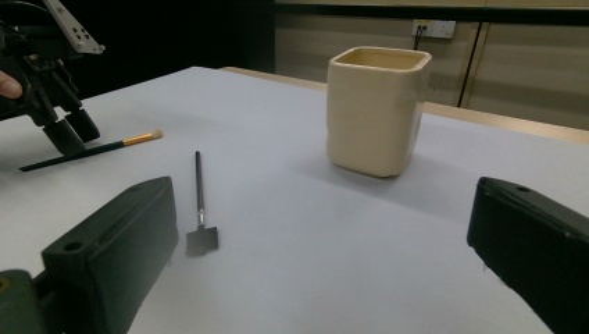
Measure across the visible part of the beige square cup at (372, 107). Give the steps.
Actual size ≈ 13.3 cm
Edges: (362, 172), (382, 47)
Size in pixels = √((382 - 362)² + (172 - 47)²) = 127 px
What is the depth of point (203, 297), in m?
0.200
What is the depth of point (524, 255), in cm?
7.1
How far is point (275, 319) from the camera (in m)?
0.185
